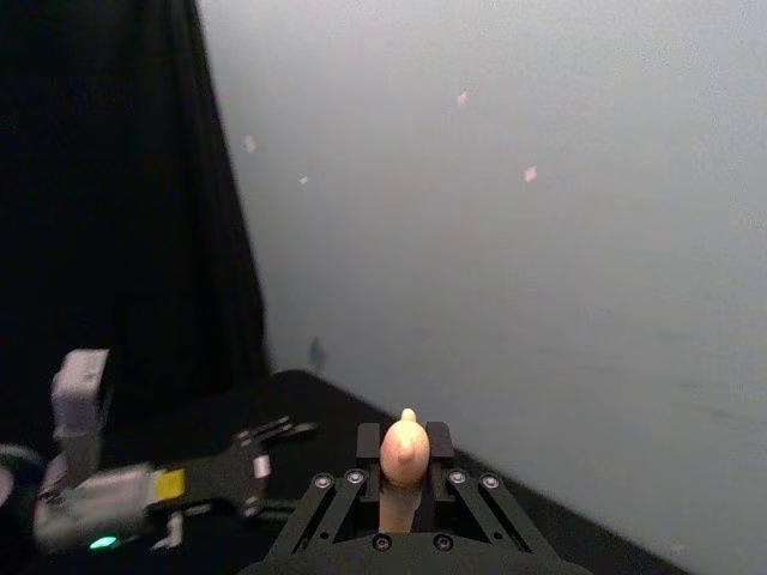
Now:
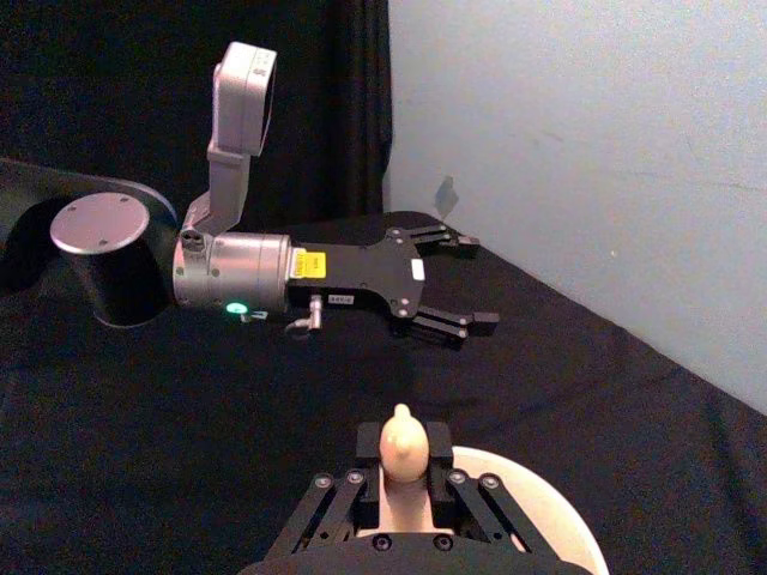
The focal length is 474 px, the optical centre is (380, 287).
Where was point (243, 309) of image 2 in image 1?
[112, 540]
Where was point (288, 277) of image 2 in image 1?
[147, 504]
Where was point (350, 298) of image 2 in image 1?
[206, 507]
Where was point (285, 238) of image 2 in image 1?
[143, 468]
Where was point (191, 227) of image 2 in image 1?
[50, 487]
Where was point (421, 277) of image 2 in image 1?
[265, 472]
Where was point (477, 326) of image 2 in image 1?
hidden
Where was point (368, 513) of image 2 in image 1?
on the gripper
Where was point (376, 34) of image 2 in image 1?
[235, 223]
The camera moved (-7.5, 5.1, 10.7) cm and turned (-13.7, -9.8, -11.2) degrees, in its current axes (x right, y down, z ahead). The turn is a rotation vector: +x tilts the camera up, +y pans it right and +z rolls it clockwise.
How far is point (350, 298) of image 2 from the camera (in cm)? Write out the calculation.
In image 1: (206, 507)
Lens distortion: small
Without the rotation = (206, 507) rotated by (13.7, 9.8, 11.2) degrees = (277, 349)
Shift in x = 277 - 350 = -73 px
Pixels from centre = 277 - 380 = -103 px
Depth = (focal length * move right - pixels from centre * move ahead) / shift = (474 * (-7.5) - (-103) * 10.7) / (-73) = (-3555 - (-1102.1)) / (-73) = -2452.9 / (-73) = 33.6 cm
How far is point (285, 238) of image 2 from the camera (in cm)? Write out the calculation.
In image 1: (143, 468)
Lens distortion: small
Without the rotation = (143, 468) rotated by (13.7, 9.8, 11.2) degrees = (229, 304)
Shift in y = 304 - 238 = 66 px
Pixels from centre = 304 - 287 = 17 px
Depth = (focal length * move down - pixels from centre * move ahead) / shift = (474 * 5.1 - 17 * 10.7) / 66 = (2417.4 - 181.9) / 66 = 2235.5 / 66 = 33.9 cm
